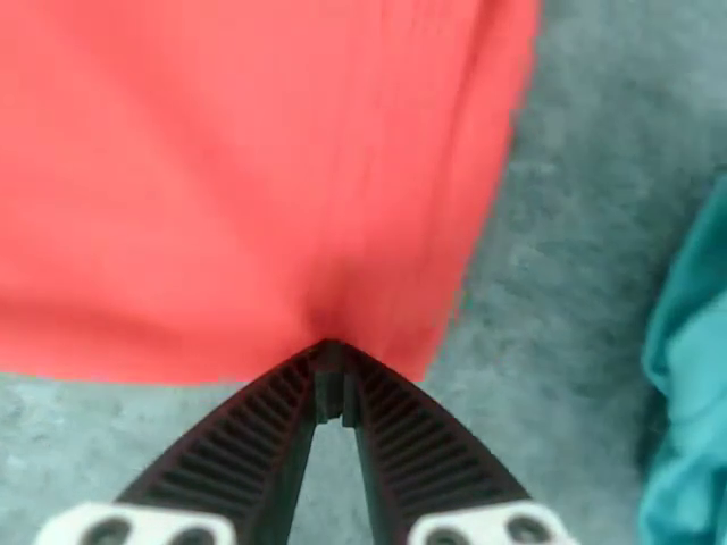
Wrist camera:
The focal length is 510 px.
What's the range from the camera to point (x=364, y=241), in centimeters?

Around 12.9 cm

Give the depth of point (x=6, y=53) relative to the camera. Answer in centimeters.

Around 11.3 cm

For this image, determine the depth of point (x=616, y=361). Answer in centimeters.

Around 14.7 cm

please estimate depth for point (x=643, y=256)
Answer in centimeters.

Around 13.7 cm

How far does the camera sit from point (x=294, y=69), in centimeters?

Around 11.9 cm

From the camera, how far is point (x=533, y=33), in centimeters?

Around 11.9 cm

